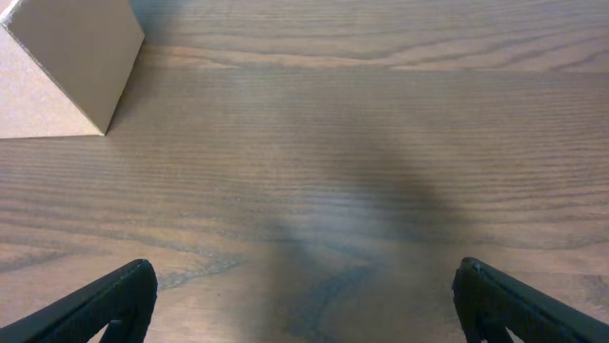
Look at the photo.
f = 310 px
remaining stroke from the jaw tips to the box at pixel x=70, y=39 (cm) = 15.9
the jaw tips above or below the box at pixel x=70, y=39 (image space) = below
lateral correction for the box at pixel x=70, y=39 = left
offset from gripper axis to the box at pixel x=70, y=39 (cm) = 16.2 left / 6.5 up
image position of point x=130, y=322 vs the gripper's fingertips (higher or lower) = lower
